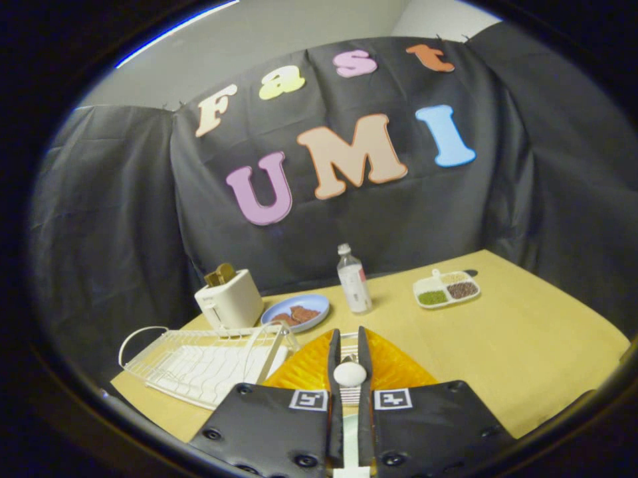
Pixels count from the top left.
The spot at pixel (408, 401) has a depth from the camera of 5 centimetres.
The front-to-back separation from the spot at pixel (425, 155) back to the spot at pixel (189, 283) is 25 centimetres.
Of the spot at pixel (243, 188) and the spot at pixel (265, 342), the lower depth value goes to the spot at pixel (265, 342).
